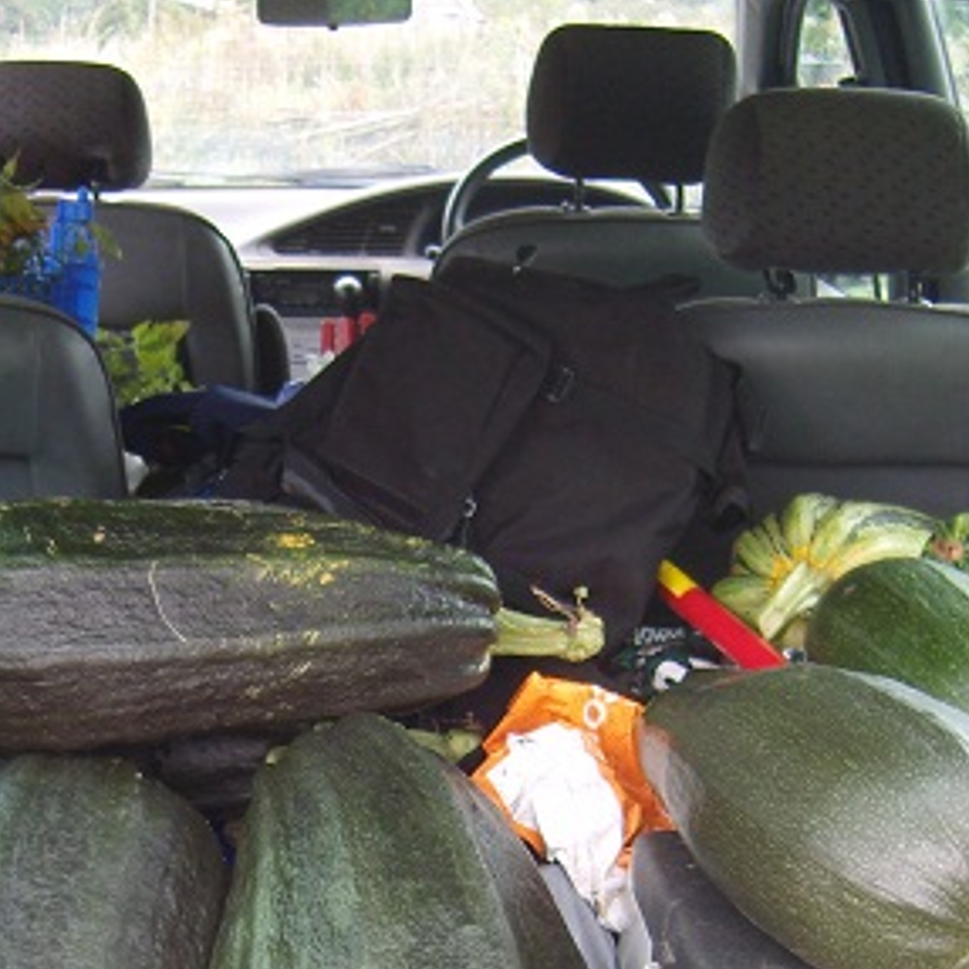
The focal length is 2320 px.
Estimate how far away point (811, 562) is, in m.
1.895
